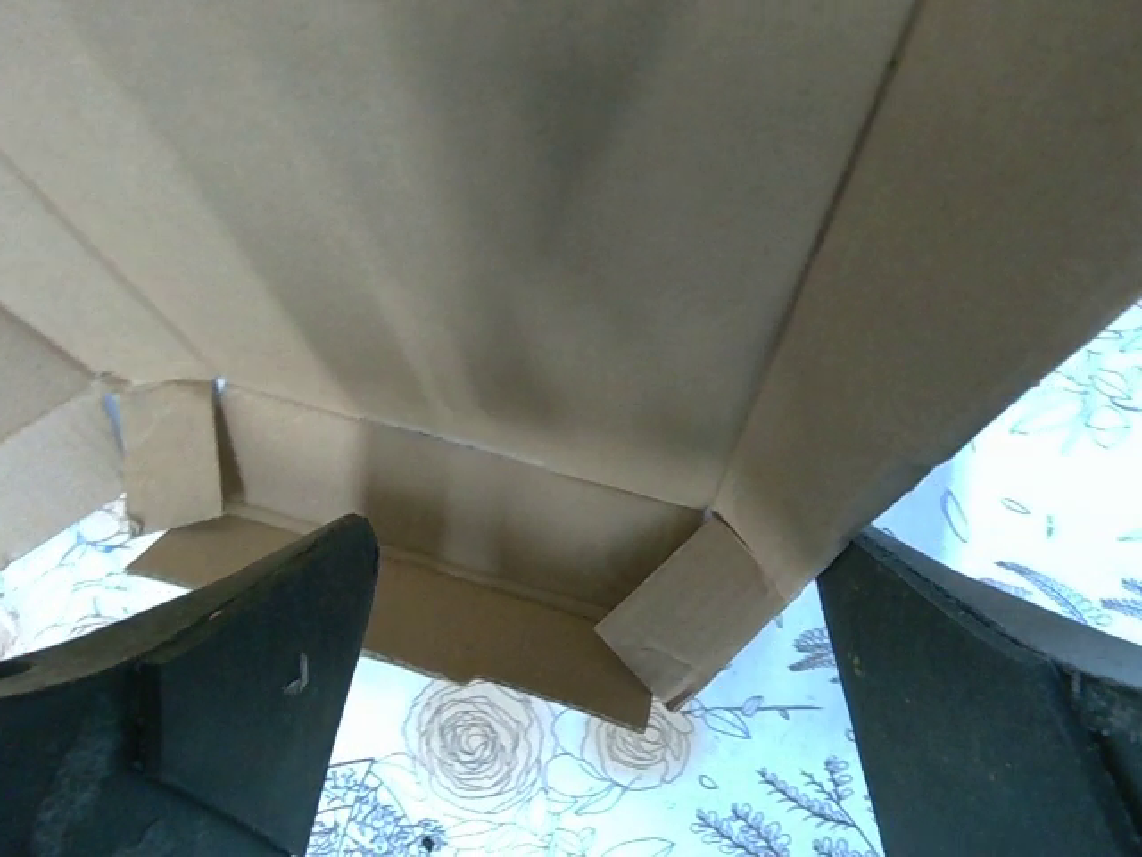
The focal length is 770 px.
Determine the vector, in millimeters, from the camera's origin to the cardboard strip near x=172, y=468, with components along x right, y down, z forward.
-110, 8, 198
